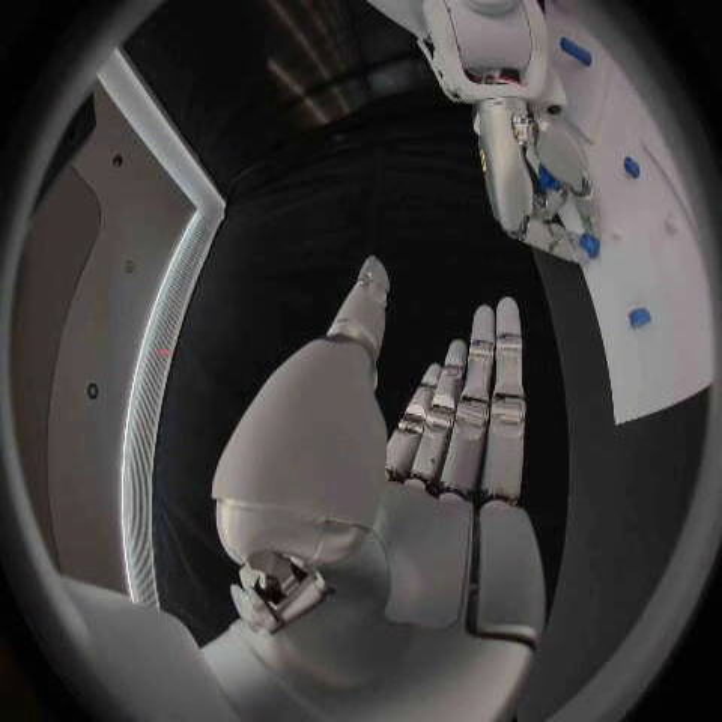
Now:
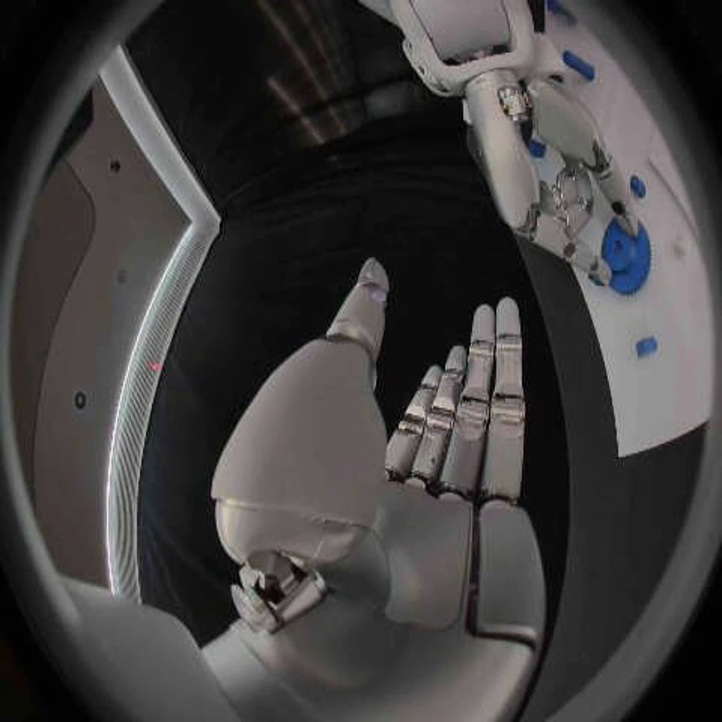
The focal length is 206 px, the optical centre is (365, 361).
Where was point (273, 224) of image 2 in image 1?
[279, 206]
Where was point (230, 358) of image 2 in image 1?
[241, 339]
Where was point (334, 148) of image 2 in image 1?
[338, 127]
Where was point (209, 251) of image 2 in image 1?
[216, 235]
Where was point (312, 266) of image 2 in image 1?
[319, 246]
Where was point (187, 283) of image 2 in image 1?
[194, 269]
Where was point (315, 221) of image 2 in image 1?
[321, 202]
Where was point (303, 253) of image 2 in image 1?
[310, 233]
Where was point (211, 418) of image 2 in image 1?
[223, 398]
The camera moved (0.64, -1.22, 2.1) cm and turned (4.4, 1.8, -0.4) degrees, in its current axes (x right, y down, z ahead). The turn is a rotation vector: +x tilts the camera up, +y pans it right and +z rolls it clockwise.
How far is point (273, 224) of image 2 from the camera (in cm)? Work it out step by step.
In image 1: (279, 206)
Lens distortion: too large to triangulate
Depth by eye ≈ 107.9 cm
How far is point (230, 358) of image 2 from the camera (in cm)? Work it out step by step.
In image 1: (241, 339)
Lens distortion: too large to triangulate
Depth by eye ≈ 79.3 cm
